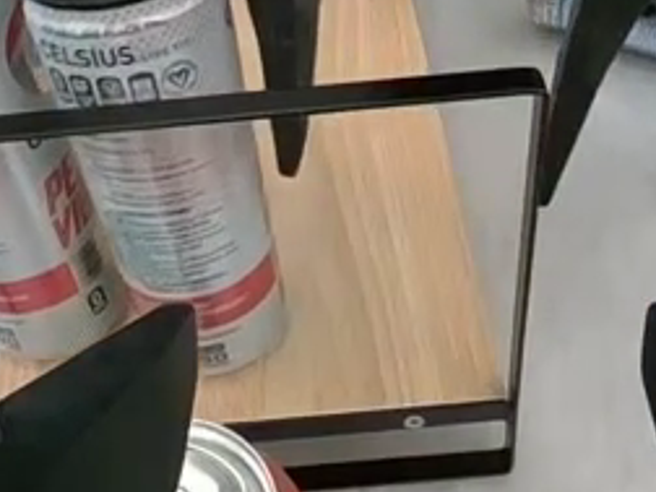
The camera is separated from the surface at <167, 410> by 9 cm.
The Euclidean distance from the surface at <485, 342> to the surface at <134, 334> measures 24 cm.
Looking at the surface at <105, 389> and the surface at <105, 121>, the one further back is the surface at <105, 121>.
